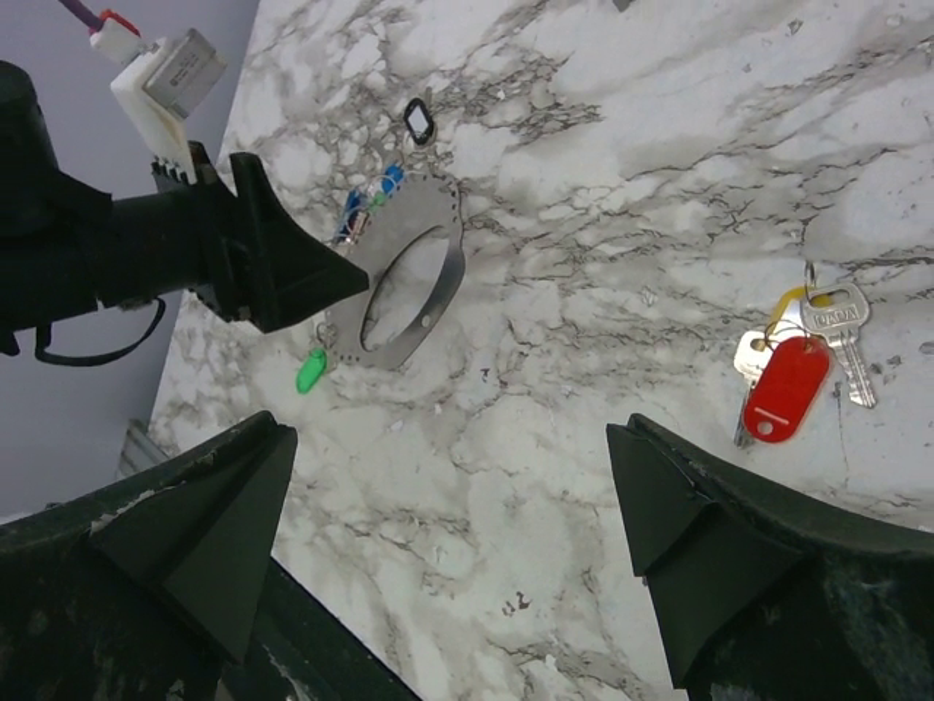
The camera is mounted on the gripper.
Input: To line the loose red key @ (788,386) up horizontally with the small black tag @ (419,120) in the image, which way should it not slide, left or right?
Output: right
Input: For a time-of-flight sensor at the lens, would the loose red key @ (788,386) or the small black tag @ (419,120) return its echo later? Answer the small black tag @ (419,120) or the loose red key @ (788,386).
Output: the small black tag
Input: If the image is covered over from the bottom upward, is the small black tag @ (419,120) hidden before the loose red key @ (788,386)?
Output: no
Input: To check whether a tray fits between them, you run a ruler from the small black tag @ (419,120) toward the loose red key @ (788,386). Which way in the picture does it point, left or right?
Output: right
Input: If a photographer sorted just the small black tag @ (419,120) and the loose red key @ (788,386) into near and far layers, would the loose red key @ (788,386) go in the background or the foreground?
Output: the foreground
